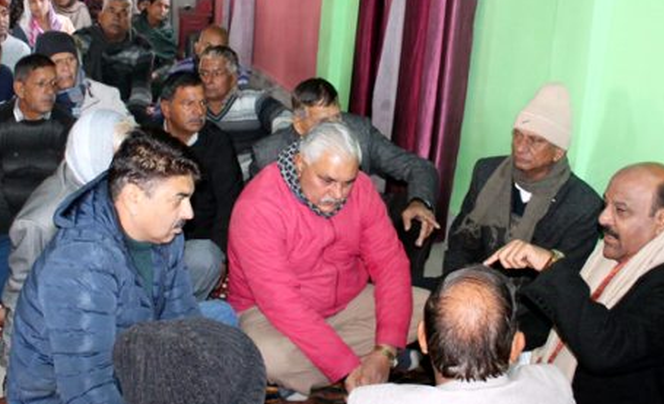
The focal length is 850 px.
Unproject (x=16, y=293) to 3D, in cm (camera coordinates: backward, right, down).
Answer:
(-292, -109, 32)

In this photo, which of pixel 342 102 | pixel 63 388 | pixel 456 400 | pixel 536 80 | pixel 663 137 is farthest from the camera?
pixel 342 102

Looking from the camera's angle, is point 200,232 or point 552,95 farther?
point 200,232

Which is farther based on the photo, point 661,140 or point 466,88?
point 466,88

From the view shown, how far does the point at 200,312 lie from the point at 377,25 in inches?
98.5

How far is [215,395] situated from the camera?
136 cm

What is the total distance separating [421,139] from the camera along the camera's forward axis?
14.0 ft

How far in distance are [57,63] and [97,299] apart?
108 inches

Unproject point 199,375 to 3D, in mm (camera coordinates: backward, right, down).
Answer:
(-1359, -212, 277)

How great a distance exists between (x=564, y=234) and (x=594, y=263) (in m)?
0.33

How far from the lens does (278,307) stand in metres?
2.81

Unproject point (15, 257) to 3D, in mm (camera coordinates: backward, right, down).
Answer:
(-2884, -1088, 191)

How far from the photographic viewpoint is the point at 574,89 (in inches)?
124

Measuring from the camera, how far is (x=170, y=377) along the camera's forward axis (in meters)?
1.36

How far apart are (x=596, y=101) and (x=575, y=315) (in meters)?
1.13

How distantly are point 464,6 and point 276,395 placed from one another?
196cm

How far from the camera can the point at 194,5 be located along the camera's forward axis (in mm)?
9230

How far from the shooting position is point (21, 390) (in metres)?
2.27

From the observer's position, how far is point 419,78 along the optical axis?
4.28 m

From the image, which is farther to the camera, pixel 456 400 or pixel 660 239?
pixel 660 239

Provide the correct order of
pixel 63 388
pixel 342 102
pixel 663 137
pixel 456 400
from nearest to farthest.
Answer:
pixel 456 400 < pixel 63 388 < pixel 663 137 < pixel 342 102

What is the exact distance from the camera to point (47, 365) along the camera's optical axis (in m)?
2.24

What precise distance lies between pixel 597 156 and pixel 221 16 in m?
6.25
